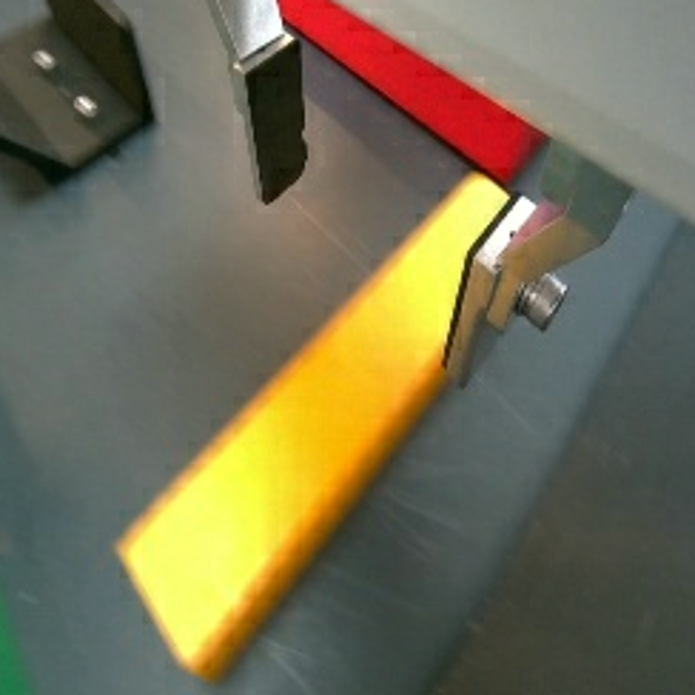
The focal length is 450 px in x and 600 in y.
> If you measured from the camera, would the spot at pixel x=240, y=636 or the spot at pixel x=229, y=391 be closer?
spot at pixel x=240, y=636
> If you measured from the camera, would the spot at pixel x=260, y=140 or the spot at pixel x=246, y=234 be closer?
spot at pixel x=260, y=140
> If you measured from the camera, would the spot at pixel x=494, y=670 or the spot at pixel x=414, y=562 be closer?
spot at pixel x=494, y=670
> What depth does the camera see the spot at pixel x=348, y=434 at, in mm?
160
